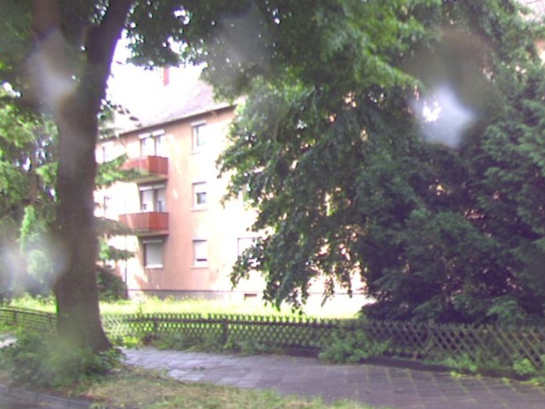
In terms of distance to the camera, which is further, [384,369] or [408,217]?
[408,217]

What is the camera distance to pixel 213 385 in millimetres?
10289

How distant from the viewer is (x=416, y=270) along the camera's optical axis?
1281 cm

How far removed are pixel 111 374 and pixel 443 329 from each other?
480 centimetres

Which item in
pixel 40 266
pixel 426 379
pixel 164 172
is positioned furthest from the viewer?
pixel 164 172

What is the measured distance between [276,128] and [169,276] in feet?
74.7

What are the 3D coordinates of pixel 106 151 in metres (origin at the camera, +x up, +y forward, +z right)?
(2.84, 45.97, -9.17)

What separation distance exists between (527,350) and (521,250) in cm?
189

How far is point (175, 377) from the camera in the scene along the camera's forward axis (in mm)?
11691

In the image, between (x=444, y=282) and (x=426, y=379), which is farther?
(x=444, y=282)

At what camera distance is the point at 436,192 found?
48.0 feet

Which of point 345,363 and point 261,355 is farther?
point 261,355

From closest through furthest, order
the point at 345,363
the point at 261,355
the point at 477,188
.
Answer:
the point at 345,363 < the point at 477,188 < the point at 261,355

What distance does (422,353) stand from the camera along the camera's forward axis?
39.8 feet

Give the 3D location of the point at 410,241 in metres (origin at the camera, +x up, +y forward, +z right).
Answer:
(-0.60, 12.74, 2.34)

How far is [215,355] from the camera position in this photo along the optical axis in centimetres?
1473

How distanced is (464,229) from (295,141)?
691cm

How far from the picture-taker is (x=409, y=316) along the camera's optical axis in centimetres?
1399

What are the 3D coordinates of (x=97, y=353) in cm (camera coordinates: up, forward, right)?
(-205, 1119, -242)

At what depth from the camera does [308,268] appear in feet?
54.4

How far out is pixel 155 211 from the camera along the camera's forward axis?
41.6 meters

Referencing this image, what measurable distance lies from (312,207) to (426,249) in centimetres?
466

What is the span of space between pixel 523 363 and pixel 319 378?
118 inches
